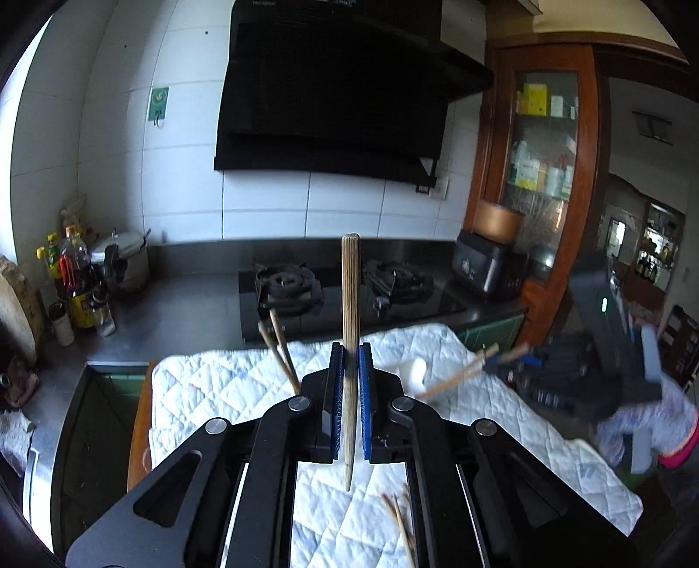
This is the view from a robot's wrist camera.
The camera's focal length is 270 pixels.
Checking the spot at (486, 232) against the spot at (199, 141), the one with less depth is the spot at (199, 141).
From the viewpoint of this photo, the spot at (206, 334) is 59.7 cm away.
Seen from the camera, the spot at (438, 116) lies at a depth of 92.8 cm.
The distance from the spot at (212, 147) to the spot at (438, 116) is 88.8 cm.
